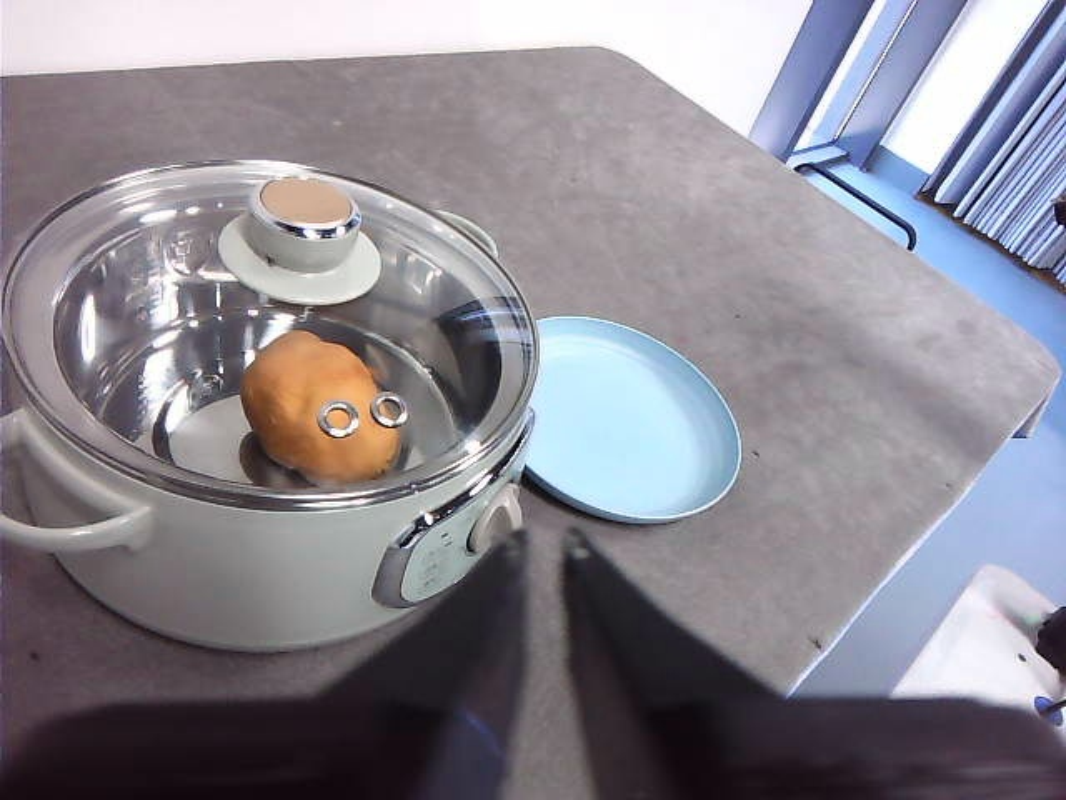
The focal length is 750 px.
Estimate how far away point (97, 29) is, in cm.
70.4
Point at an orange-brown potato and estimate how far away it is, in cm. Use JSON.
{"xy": [297, 397], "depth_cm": 37.9}
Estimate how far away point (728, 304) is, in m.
0.749
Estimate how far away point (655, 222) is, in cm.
82.5
